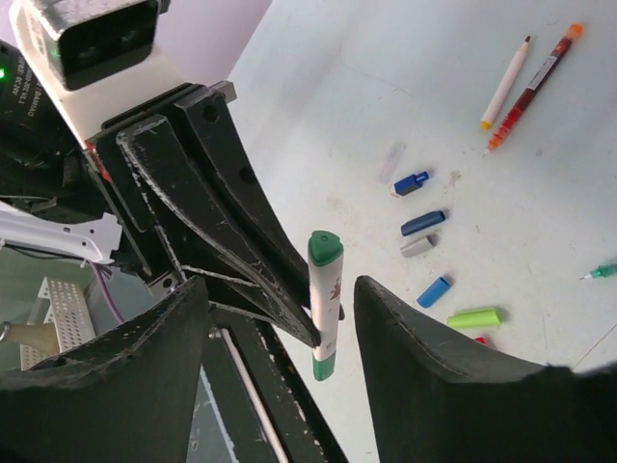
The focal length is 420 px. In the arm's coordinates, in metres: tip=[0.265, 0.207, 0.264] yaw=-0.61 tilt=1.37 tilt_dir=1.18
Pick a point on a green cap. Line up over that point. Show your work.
Green cap: at (325, 248)
Going straight down, the gripper lands at: (315, 291)
Offset right in the image ≈ 0.018 m
Offset up in the image ≈ 0.009 m
Image right, in the arm's axes = (cos(yaw), sin(yaw)) = (cos(-0.61), sin(-0.61)) = (0.820, -0.573)
Image up, in the arm's axes = (-sin(yaw), cos(yaw)) = (0.573, 0.820)
Move = offset right × image right + offset up × image up = 0.018 × (0.820, -0.573) + 0.009 × (0.573, 0.820) = (0.020, -0.003) m
Target = tip + move = (0.265, 0.207) + (0.020, -0.003) = (0.285, 0.204) m
Distance to move = √(0.020² + (-0.003)²) = 0.02022 m
Lined up already (within 0.02 m)? 0.02022 ≥ 0.02, so no
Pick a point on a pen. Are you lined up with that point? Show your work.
Pen: at (547, 69)
Going straight down, the gripper lands at: (315, 291)
Offset right in the image ≈ 0.068 m
Offset up in the image ≈ 0.213 m
Image right, in the arm's axes = (cos(yaw), sin(yaw)) = (cos(-0.61), sin(-0.61)) = (0.820, -0.573)
Image up, in the arm's axes = (-sin(yaw), cos(yaw)) = (0.573, 0.820)
Move = offset right × image right + offset up × image up = 0.068 × (0.820, -0.573) + 0.213 × (0.573, 0.820) = (0.178, 0.136) m
Target = tip + move = (0.265, 0.207) + (0.178, 0.136) = (0.443, 0.343) m
Distance to move = √(0.178² + 0.136²) = 0.224 m
Lined up (within 0.02 m)? 0.224 ≥ 0.02, so no
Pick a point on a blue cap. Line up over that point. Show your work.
Blue cap: at (433, 293)
Going straight down, the gripper lands at: (315, 291)
Offset right in the image ≈ -0.062 m, ignoring height (the point only appears right of the landing spot because of the viewpoint)
Offset up in the image ≈ 0.049 m
Image right, in the arm's axes = (cos(yaw), sin(yaw)) = (cos(-0.61), sin(-0.61)) = (0.820, -0.573)
Image up, in the arm's axes = (-sin(yaw), cos(yaw)) = (0.573, 0.820)
Move = offset right × image right + offset up × image up = -0.062 × (0.820, -0.573) + 0.049 × (0.573, 0.820) = (-0.023, 0.076) m
Target = tip + move = (0.265, 0.207) + (-0.023, 0.076) = (0.242, 0.283) m
Distance to move = √((-0.023)² + 0.076²) = 0.079 m
Lined up already (within 0.02 m)? 0.079 ≥ 0.02, so no
